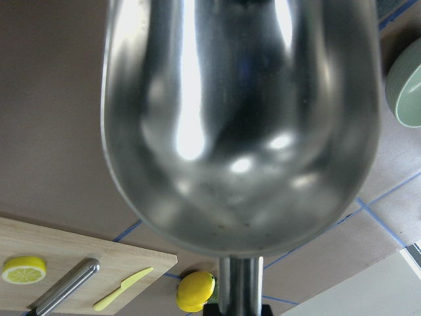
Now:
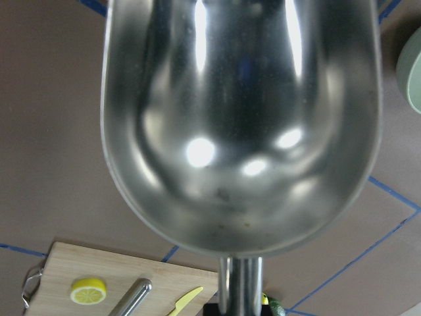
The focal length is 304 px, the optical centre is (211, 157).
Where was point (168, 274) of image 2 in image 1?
[118, 254]
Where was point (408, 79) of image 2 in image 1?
[402, 90]
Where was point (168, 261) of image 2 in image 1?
[120, 240]
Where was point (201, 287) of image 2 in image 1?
[151, 267]
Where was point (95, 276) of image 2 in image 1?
[35, 255]
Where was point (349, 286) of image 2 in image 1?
[287, 269]
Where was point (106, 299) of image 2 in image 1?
[45, 279]
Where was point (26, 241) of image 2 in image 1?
out of view
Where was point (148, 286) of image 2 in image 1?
[96, 266]
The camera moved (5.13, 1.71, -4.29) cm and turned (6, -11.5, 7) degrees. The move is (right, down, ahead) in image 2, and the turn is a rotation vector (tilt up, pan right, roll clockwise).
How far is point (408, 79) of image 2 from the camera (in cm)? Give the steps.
Same point in image 1: (402, 90)
Lens distortion: small
Without the rotation = (402, 90) rotated by (-6, 11.5, -7) degrees = (485, 85)
Shift in x = 485 − 408 = 77 px
Pixels from centre = 485 − 211 = 274 px
Depth = (focal length × move right − pixels from centre × move ahead) ÷ shift = (304 × 5.13 − 274 × (-4.29)) ÷ 77 = (1559.52 − (-1175.46)) ÷ 77 = 2734.98 ÷ 77 = 35.5 cm
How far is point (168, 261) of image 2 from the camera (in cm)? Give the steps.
Same point in image 1: (120, 240)
Lens distortion: small
Without the rotation = (120, 240) rotated by (-6, 11.5, -7) degrees = (194, 279)
Shift in x = 194 − 168 = 26 px
Pixels from centre = 194 − 211 = -17 px
Depth = (focal length × move right − pixels from centre × move ahead) ÷ shift = (304 × 5.13 − (-17) × (-4.29)) ÷ 26 = (1559.52 − 72.93) ÷ 26 = 1486.59 ÷ 26 = 57.2 cm
